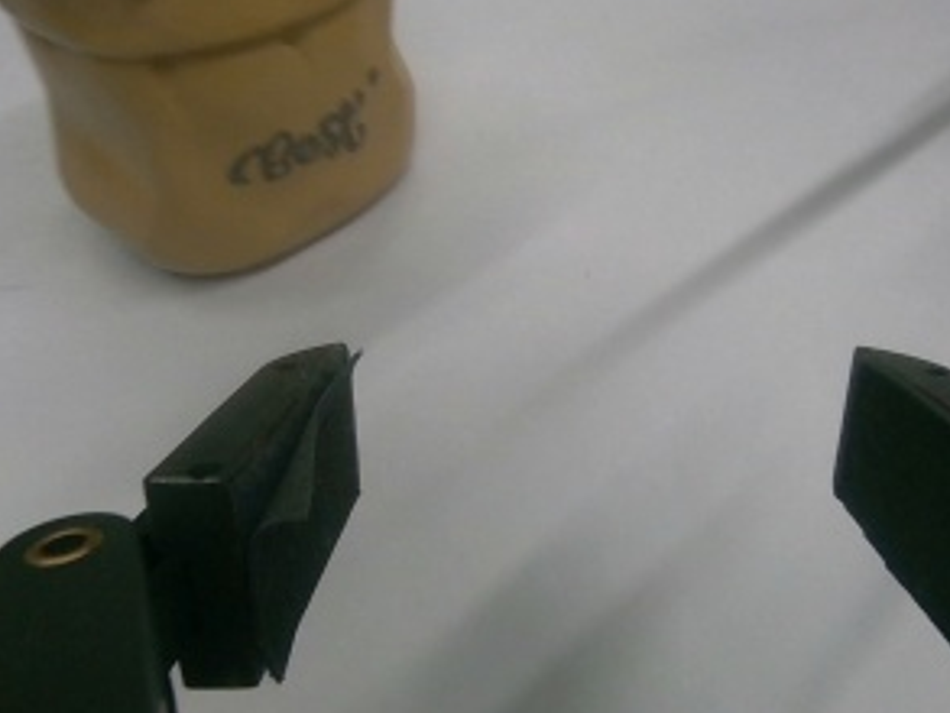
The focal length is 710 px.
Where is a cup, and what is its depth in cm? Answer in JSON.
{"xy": [222, 128], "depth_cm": 13.8}
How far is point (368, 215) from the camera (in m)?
0.186
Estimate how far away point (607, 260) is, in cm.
18.3
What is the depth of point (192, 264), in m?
0.162
